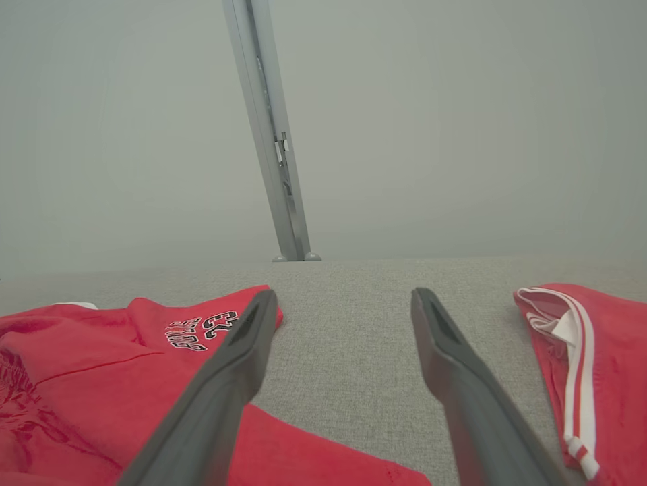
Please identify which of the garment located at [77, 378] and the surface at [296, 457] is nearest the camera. It's the surface at [296, 457].
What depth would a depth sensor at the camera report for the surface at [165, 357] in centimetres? The surface at [165, 357] sits about 24.0 centimeters away.
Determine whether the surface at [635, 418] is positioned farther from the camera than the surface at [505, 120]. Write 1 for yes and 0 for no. 0
